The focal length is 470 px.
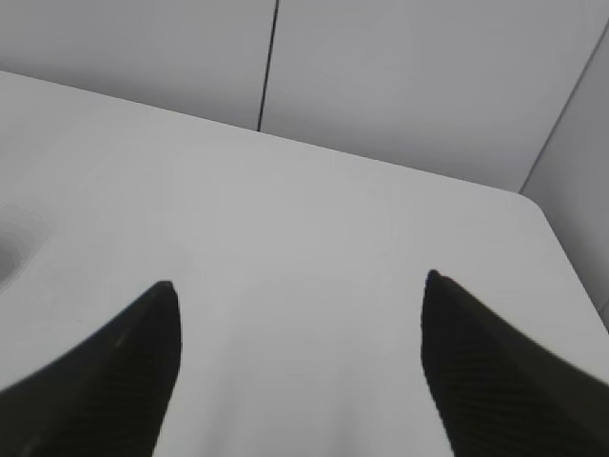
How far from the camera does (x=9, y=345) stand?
30.4cm

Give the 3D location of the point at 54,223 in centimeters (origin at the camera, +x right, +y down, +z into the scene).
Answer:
(-21.4, 1.0, 39.9)

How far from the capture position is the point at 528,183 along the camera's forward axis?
69.1 centimetres

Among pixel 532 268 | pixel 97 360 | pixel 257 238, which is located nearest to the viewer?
pixel 97 360

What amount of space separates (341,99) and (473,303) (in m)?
0.55

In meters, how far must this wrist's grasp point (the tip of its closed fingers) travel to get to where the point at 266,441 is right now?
0.20

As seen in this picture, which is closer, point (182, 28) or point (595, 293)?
point (595, 293)

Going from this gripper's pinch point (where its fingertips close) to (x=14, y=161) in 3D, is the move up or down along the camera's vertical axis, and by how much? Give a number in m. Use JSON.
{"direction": "up", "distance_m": 0.073}

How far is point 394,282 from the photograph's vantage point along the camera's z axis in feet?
1.41

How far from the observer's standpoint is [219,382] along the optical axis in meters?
0.31

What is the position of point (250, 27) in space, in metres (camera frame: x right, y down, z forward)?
(-0.069, -0.228, 0.581)

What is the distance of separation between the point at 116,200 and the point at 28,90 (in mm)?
245

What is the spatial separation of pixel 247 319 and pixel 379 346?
105 millimetres

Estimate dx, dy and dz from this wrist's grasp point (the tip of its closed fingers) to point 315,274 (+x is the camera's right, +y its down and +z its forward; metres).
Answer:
(0.009, 0.032, 0.296)

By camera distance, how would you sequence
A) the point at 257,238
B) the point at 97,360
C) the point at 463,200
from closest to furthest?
1. the point at 97,360
2. the point at 257,238
3. the point at 463,200

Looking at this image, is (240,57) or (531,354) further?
(240,57)

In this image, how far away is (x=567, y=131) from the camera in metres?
0.62

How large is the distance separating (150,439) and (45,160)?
0.44 meters

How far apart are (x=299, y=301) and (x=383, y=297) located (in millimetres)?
78

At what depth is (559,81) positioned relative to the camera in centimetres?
60.9

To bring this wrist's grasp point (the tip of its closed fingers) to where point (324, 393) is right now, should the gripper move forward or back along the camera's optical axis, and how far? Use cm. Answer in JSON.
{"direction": "forward", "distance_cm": 20.2}

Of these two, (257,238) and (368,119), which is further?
(368,119)

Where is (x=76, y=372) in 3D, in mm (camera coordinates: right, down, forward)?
(-38, 26, 77)

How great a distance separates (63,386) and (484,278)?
447 mm

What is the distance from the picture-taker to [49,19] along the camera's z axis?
0.58 meters

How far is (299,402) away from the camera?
1.031 feet

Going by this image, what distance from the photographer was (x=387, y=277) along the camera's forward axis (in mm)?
434
